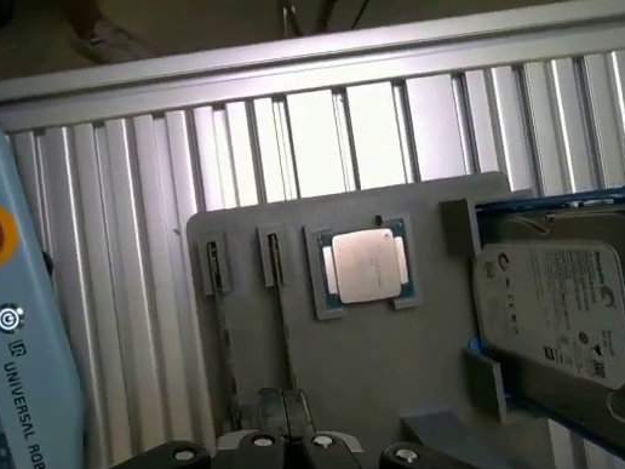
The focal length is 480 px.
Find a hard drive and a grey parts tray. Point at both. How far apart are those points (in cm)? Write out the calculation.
Hard drive: at (552, 268), depth ≈ 21.5 cm
Grey parts tray: at (380, 364), depth ≈ 29.6 cm
Difference in the image plane ≈ 8.8 cm
Depth difference = 29.6 - 21.5 = 8.1 cm
Total distance = sqrt(difference in the image plane^2 + depth difference^2) = sqrt(8.8^2 + 8.1^2) = 12.0 cm
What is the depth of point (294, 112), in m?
0.31
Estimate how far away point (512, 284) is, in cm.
24.8
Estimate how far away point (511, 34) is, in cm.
31.9
